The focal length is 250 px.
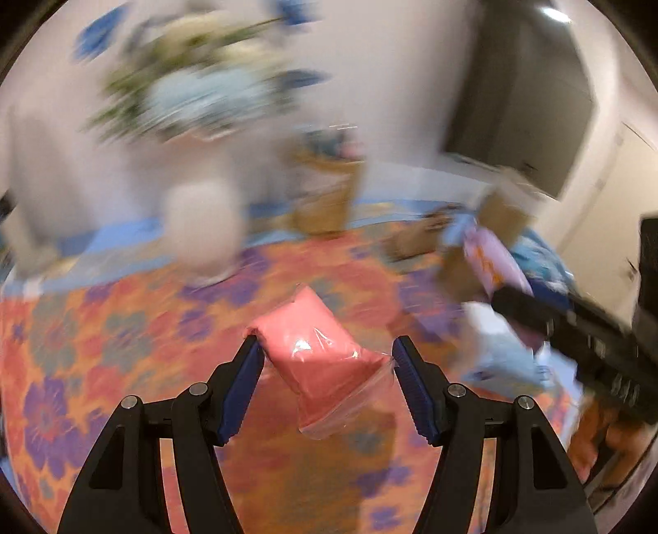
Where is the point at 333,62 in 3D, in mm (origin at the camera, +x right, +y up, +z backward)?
(6, 299, -264)

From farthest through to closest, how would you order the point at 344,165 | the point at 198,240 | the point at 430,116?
the point at 430,116 → the point at 344,165 → the point at 198,240

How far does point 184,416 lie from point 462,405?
87 millimetres

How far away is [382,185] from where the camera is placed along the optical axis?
48.2 centimetres

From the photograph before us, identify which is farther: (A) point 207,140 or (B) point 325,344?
(A) point 207,140

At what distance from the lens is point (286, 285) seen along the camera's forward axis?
0.295 meters

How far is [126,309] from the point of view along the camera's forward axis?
0.212 metres

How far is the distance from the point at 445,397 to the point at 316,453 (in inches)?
6.40

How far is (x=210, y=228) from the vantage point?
20.7 cm

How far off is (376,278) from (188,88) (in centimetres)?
30.7

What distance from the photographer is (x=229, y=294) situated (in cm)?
26.7

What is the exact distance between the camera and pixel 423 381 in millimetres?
80

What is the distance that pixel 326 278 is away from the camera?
31.9 cm

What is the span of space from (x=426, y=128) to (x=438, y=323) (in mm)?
367

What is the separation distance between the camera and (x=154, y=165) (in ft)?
0.878

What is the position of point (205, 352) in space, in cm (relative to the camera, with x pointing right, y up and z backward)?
(-11.9, -7.5, -21.5)

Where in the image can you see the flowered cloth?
(103, 370)

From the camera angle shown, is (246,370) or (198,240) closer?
(246,370)
